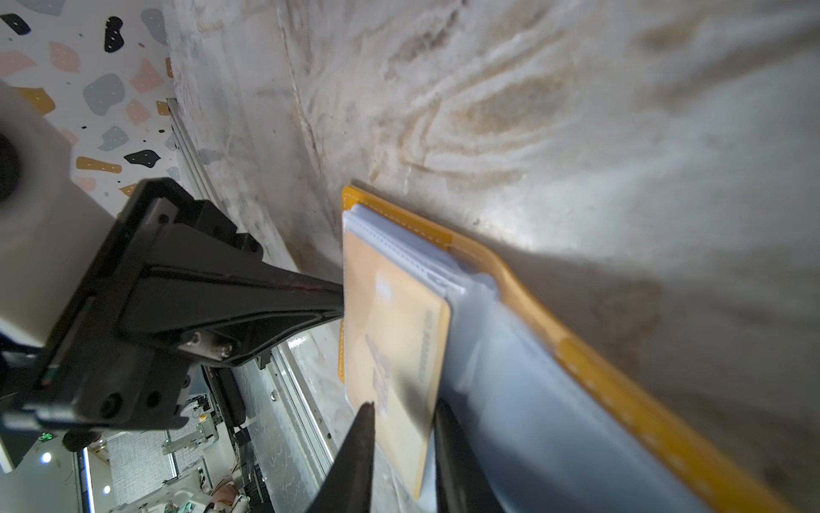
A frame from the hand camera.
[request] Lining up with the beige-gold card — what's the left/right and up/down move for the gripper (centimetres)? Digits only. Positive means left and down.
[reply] (0.1, -2.9)
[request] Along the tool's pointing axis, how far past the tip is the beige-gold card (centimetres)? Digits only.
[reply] 1.2
